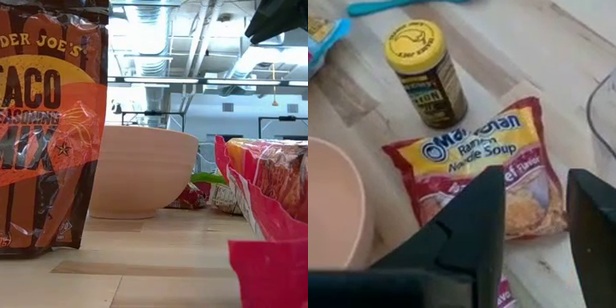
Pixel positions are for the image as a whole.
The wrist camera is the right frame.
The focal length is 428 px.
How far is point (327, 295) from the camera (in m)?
0.034
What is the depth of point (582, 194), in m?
0.087
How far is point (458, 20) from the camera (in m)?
0.497
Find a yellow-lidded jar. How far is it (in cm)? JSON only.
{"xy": [424, 71], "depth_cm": 34.5}
